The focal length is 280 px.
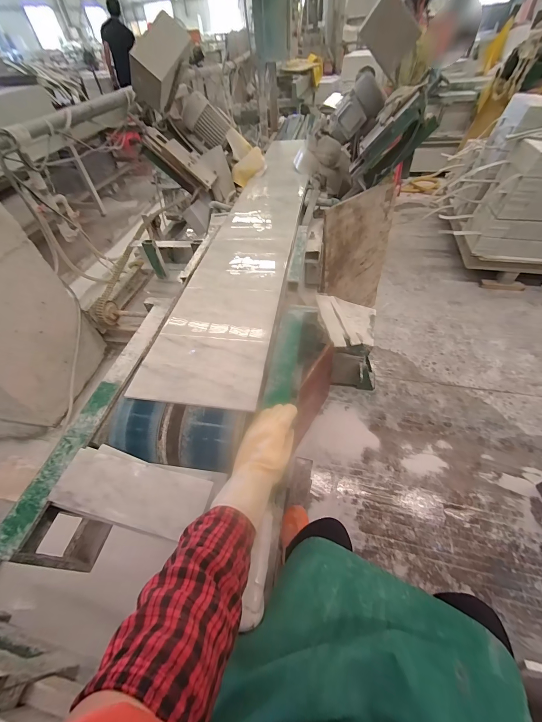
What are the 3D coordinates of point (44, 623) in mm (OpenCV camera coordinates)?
(-835, 969, 1022)

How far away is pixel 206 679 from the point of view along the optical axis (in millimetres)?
210

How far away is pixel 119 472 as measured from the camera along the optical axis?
54.2 centimetres

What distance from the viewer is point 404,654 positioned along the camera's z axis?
14.98 inches

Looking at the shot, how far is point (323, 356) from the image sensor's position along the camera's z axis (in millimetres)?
1093

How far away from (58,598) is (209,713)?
4.325 feet

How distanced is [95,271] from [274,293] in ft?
6.938

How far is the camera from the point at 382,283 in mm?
1958

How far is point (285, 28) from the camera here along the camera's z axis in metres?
1.549

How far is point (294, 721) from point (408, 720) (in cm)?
13.8

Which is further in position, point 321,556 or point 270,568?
point 270,568

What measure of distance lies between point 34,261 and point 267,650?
1582 millimetres

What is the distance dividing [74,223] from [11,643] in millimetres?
2193

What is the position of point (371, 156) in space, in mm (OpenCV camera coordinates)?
(419, -849, 1151)

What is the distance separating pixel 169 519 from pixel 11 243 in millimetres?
1326

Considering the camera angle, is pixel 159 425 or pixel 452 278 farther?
pixel 452 278

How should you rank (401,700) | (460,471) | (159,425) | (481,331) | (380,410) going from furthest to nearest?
1. (481,331)
2. (380,410)
3. (460,471)
4. (159,425)
5. (401,700)

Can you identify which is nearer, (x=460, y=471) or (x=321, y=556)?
(x=321, y=556)

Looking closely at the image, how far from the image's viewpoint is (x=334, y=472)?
1.207 meters

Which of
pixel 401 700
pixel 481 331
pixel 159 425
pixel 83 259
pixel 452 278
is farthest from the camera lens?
pixel 83 259

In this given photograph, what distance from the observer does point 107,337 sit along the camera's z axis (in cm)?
167.8

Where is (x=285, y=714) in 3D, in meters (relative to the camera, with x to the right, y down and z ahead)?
(0.017, 0.417, 0.327)

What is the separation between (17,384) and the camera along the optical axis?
1.201 m
